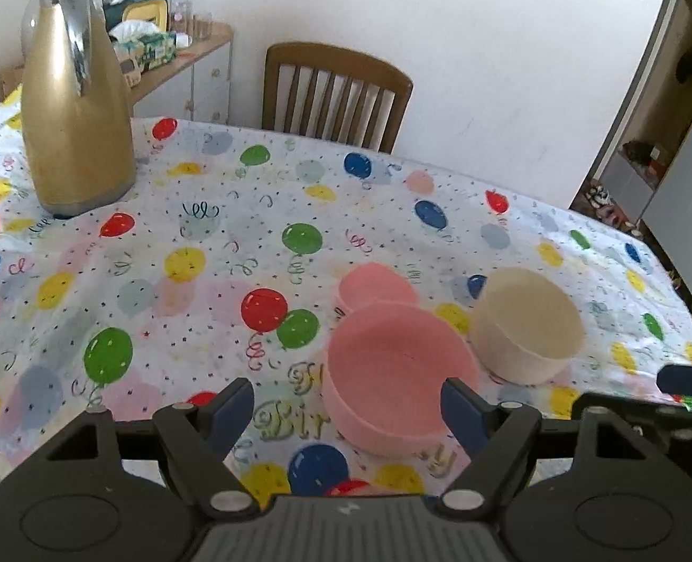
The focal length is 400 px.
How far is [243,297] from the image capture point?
353 mm

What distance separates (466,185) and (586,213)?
7.843ft

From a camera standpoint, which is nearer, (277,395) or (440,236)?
(277,395)

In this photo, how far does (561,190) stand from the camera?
1303 mm

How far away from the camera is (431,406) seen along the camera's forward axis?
0.277 meters

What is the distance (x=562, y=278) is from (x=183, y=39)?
3.343 ft

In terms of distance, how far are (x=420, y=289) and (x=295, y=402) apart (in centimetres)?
18.2

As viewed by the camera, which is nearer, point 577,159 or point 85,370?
point 85,370

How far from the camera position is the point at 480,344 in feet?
1.109

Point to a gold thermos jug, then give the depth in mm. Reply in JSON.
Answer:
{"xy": [75, 97], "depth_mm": 302}

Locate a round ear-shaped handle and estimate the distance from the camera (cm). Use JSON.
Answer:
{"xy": [376, 285], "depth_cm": 37.1}

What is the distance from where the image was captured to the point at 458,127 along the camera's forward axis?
3.887ft

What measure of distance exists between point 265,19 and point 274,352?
3.582 ft

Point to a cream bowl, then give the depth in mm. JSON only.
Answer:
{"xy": [529, 327], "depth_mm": 353}

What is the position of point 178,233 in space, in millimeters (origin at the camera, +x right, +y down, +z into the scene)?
(-178, -51, 393)

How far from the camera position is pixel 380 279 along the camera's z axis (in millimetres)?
377

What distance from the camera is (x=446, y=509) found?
5.5 cm

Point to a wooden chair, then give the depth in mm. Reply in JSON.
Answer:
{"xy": [337, 92], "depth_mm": 1123}

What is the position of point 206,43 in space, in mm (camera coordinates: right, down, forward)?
(-385, -663, 906)

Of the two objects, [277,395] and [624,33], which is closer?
[277,395]

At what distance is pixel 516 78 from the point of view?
104.0cm
